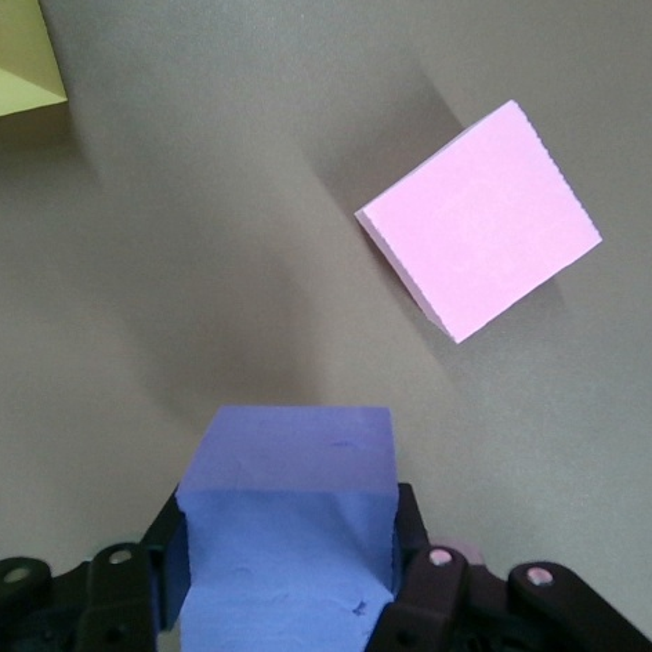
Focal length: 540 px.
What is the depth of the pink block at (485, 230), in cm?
19.2
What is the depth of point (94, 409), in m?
0.26
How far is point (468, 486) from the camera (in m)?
0.27
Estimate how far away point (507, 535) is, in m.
0.27
